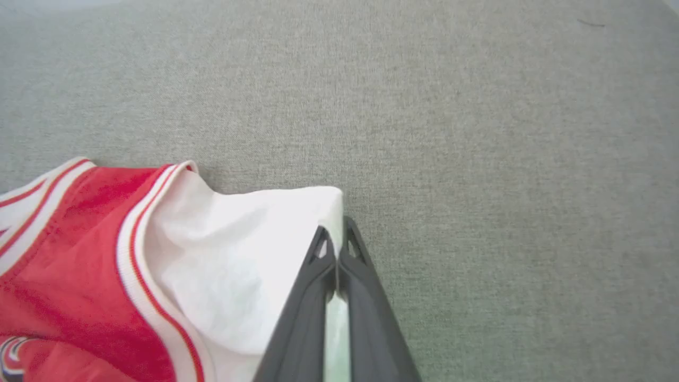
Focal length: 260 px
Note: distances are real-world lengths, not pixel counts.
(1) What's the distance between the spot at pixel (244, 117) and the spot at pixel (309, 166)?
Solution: Approx. 5.4 centimetres
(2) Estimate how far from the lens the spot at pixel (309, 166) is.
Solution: Approx. 14.8 centimetres
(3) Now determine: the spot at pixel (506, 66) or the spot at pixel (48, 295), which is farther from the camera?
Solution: The spot at pixel (506, 66)
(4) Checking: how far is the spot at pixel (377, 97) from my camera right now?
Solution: Approx. 16.3 centimetres
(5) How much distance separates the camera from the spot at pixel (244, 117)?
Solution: Approx. 16.2 centimetres
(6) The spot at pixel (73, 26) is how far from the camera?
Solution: Approx. 22.1 centimetres
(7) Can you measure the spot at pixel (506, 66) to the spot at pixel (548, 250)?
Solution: Approx. 11.9 centimetres
